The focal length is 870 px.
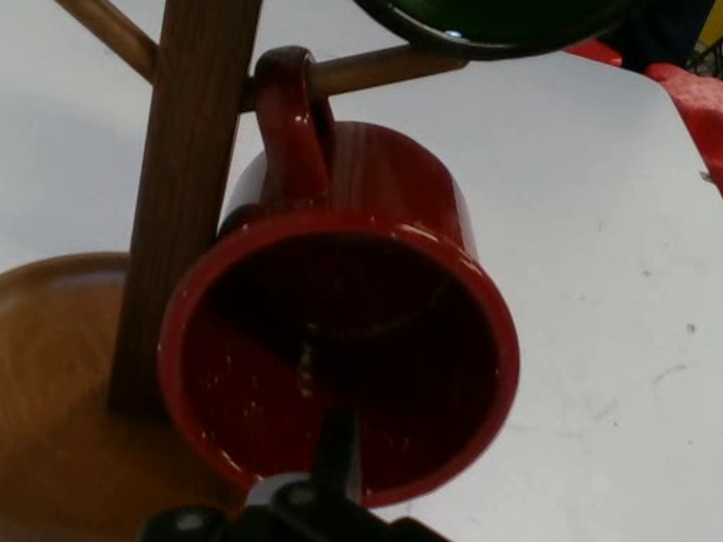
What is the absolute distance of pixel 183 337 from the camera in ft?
0.775

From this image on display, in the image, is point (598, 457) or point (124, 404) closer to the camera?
point (124, 404)

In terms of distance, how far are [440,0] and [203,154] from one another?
77 millimetres

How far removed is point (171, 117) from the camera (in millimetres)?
234

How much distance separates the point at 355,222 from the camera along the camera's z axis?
22.0 centimetres

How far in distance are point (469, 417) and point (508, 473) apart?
0.347 feet

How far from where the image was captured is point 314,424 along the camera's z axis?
286mm

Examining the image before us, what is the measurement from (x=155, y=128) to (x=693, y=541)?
26.3 centimetres

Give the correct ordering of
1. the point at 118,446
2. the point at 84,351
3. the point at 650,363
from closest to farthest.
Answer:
the point at 118,446
the point at 84,351
the point at 650,363

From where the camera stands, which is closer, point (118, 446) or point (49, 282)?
point (118, 446)

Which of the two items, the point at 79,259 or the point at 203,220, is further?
the point at 79,259

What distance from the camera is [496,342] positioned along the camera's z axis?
0.767ft

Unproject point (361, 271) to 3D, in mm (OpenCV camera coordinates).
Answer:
(0, 0, 315)

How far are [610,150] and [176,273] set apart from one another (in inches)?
18.31

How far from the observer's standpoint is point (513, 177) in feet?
1.867

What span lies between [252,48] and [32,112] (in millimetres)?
290

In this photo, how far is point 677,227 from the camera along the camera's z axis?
0.571m

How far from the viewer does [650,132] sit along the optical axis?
2.284ft

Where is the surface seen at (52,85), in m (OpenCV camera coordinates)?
(-0.175, -0.105, 0.504)

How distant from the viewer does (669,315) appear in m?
0.480

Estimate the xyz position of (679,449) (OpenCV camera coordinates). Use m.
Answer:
(0.143, 0.081, 0.390)

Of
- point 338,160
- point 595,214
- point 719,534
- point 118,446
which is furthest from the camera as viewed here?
point 595,214

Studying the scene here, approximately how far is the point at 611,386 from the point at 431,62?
0.794ft
